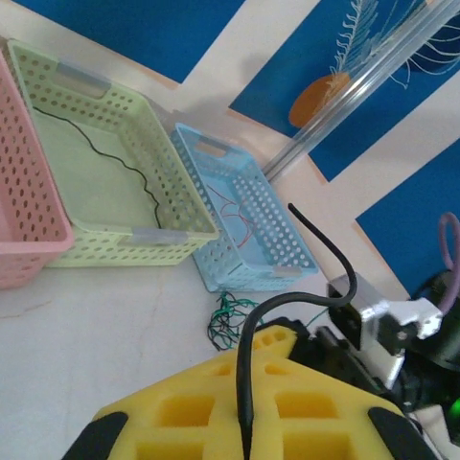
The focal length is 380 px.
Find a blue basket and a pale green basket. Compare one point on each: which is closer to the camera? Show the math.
Blue basket: at (259, 253), depth: about 70.8 cm
Pale green basket: at (108, 206), depth: about 50.3 cm
Compare the depths: 50.3 < 70.8
Closer: pale green basket
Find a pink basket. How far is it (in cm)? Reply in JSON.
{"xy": [2, 225], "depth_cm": 37.7}
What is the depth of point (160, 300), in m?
0.468
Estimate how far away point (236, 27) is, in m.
0.588
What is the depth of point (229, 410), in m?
0.065
